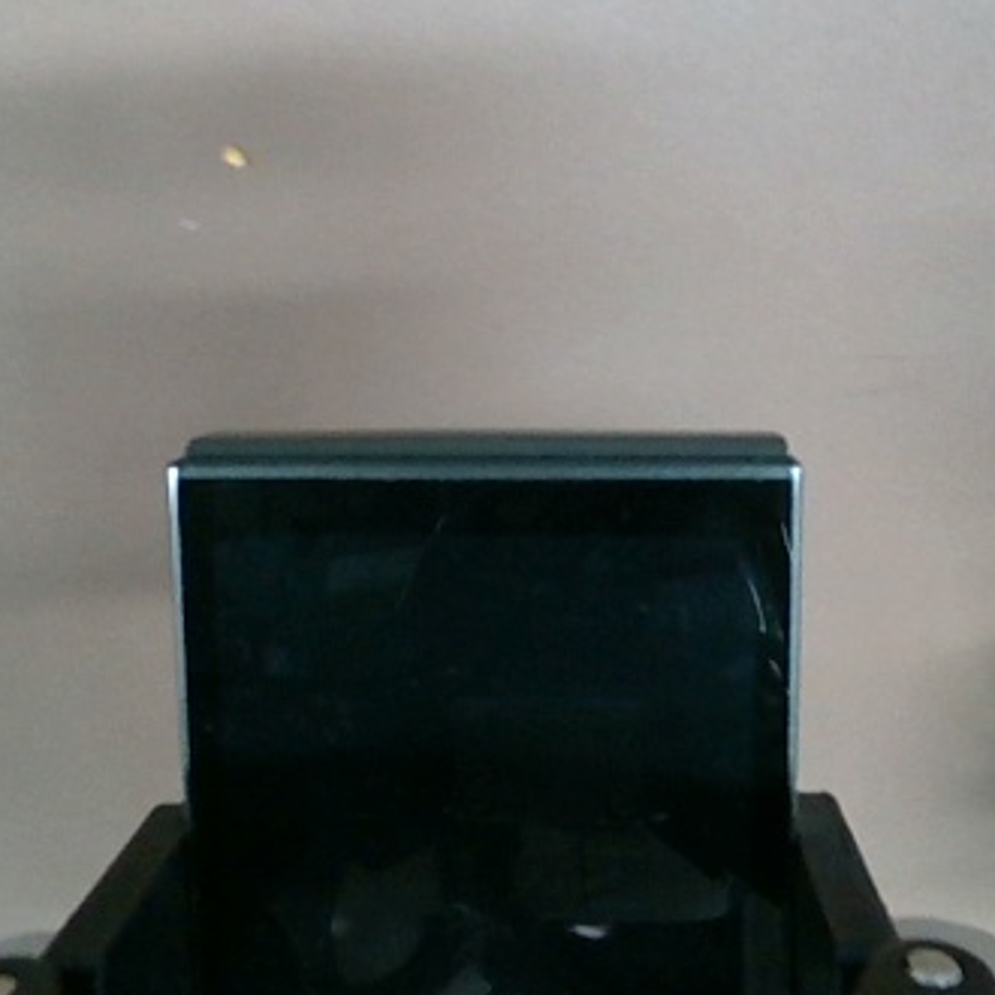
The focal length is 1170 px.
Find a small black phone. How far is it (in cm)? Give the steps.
Location: (492, 664)
Edge pixels: (188, 780), (794, 780)
Apparent size = 794 − 188 = 606 px
Real size ≈ 7.0 cm
Depth = focal length × real size ÷ apparent size = 1170 × 7.0 ÷ 606 = 13.5 cm
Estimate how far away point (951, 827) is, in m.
0.41
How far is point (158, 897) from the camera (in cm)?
13.3
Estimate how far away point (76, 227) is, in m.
0.32
